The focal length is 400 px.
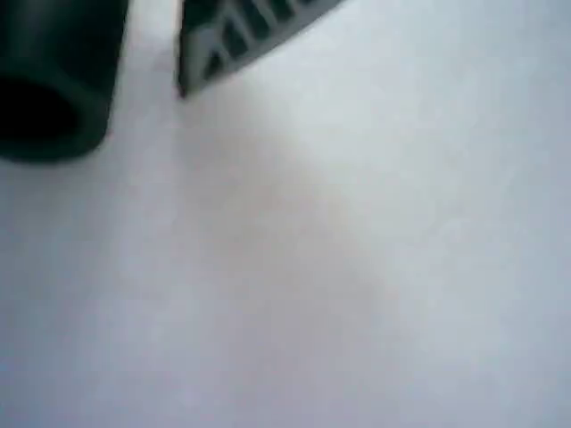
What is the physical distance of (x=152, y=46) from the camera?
0.353 feet

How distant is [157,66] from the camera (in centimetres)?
11.0

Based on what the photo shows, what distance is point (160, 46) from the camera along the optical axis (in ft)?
0.353

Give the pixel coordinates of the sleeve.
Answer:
[56,85]

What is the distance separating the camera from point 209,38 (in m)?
0.079
